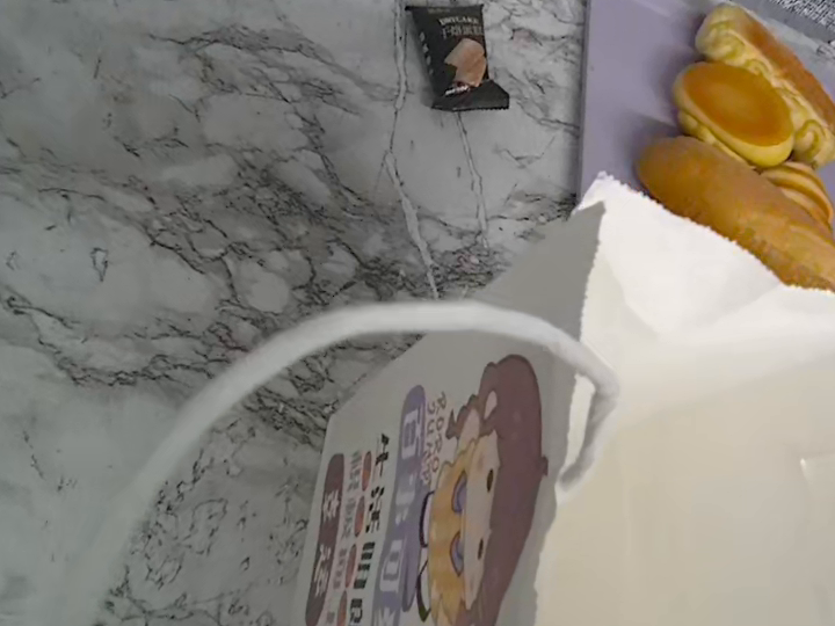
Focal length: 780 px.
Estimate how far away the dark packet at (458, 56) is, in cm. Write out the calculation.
Actual size ~ 7.2 cm
Opposite edges: (446, 5), (472, 109)
Size in the image = sqrt((472 - 446)**2 + (109 - 5)**2) = 107 px
Depth = focal length * actual size / size in the image = 780 * 7.2 / 107 = 52.5 cm
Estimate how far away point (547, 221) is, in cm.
50.8
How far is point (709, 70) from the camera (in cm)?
56.6
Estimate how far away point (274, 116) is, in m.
0.454
